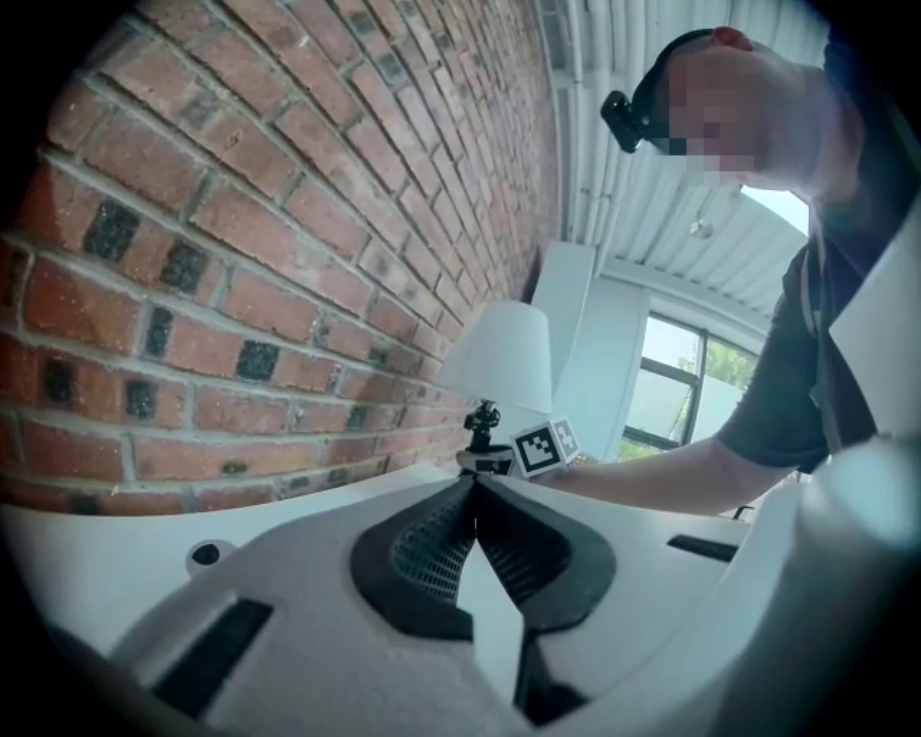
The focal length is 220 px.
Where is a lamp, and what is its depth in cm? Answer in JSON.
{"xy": [500, 354], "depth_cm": 32.3}
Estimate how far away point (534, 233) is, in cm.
100.6
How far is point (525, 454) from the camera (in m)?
0.291
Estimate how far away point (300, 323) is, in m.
0.210
